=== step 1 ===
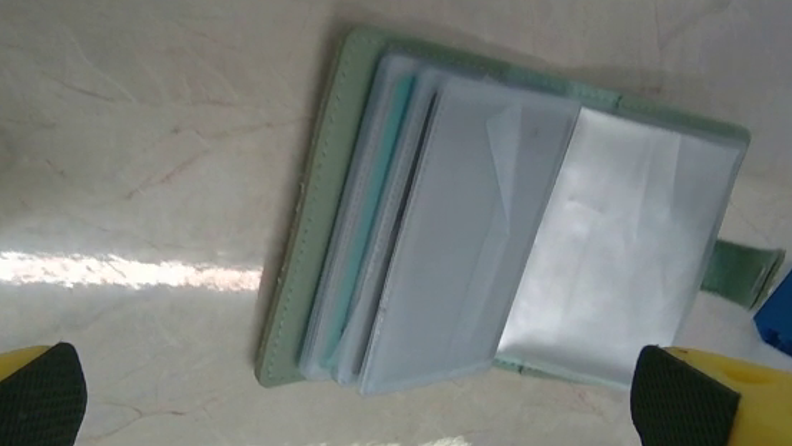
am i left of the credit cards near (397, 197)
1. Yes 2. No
1

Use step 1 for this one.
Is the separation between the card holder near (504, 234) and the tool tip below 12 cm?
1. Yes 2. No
1

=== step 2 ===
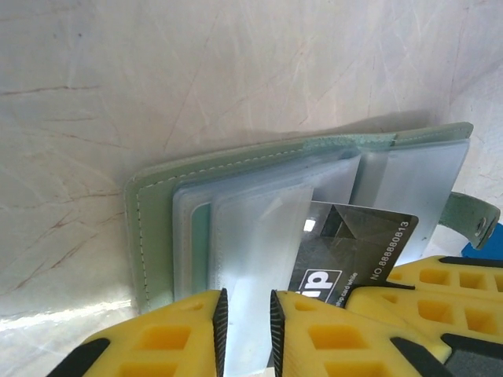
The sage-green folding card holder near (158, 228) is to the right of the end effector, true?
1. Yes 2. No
2

